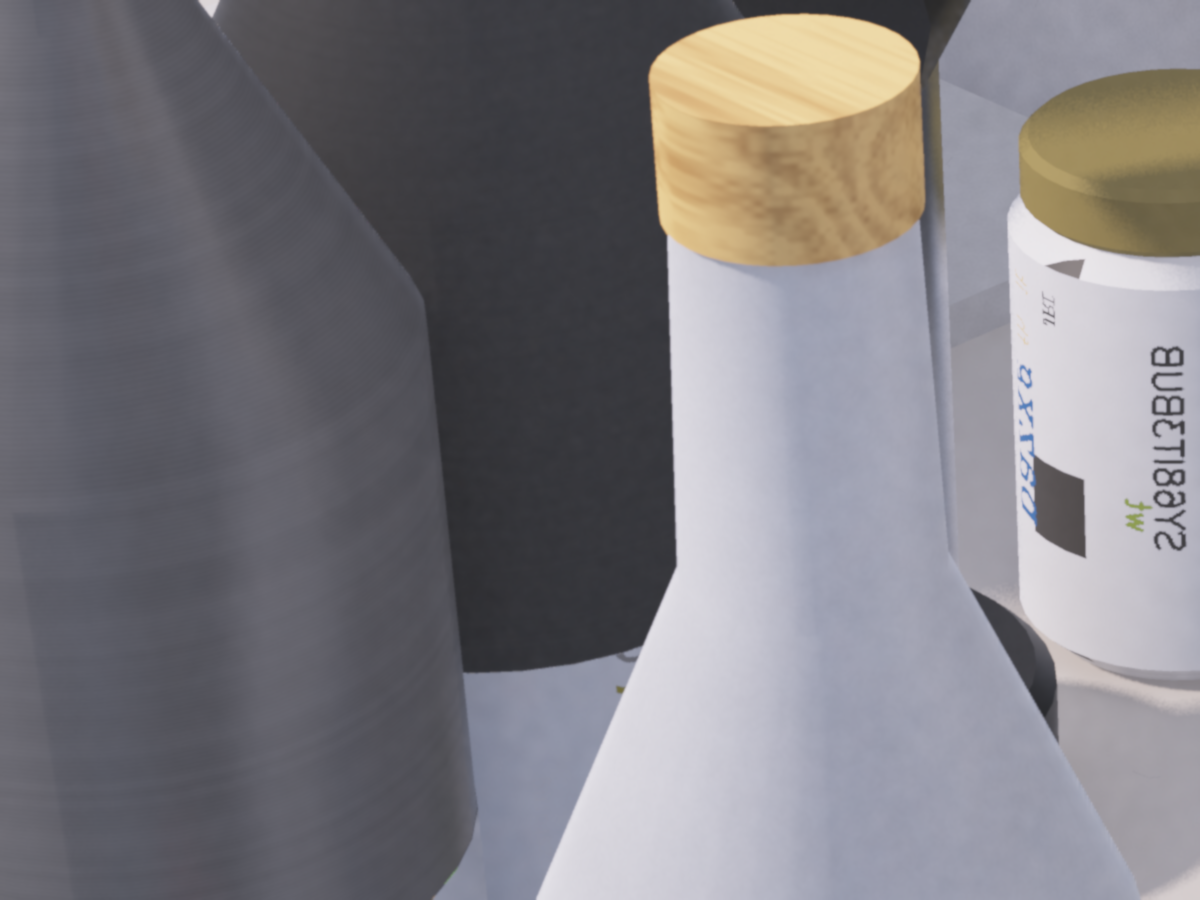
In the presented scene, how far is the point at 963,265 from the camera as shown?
43.07 inches

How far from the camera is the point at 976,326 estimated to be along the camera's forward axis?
42.69 inches

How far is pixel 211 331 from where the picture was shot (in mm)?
566

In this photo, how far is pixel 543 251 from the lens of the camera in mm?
636

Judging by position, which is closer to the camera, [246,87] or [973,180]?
[246,87]

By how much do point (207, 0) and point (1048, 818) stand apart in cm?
81.4

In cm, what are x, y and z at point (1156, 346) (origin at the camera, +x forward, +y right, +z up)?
(89.8, 11.2, 2.1)

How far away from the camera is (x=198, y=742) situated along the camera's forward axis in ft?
1.906

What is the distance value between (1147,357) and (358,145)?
30.4 centimetres

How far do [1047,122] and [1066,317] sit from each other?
42mm

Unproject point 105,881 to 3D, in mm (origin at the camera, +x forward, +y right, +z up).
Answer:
(589, -65, -57)

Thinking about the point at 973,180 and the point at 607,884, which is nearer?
the point at 607,884

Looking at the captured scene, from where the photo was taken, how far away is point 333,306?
579 millimetres

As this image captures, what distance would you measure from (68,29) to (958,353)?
54.0 centimetres

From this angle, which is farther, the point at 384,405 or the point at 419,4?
the point at 419,4

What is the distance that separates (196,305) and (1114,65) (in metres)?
0.598

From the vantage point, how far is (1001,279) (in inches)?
42.75

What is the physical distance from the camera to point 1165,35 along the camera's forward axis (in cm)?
110.9

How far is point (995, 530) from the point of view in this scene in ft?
3.292

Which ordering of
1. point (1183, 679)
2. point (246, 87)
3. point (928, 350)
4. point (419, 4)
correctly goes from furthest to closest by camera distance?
point (1183, 679), point (419, 4), point (246, 87), point (928, 350)

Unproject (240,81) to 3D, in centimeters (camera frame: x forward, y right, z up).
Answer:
(57.9, -4.7, 4.8)

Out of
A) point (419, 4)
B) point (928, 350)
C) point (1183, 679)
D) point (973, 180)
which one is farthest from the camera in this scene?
point (973, 180)

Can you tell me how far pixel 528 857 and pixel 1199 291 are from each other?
26.2 cm
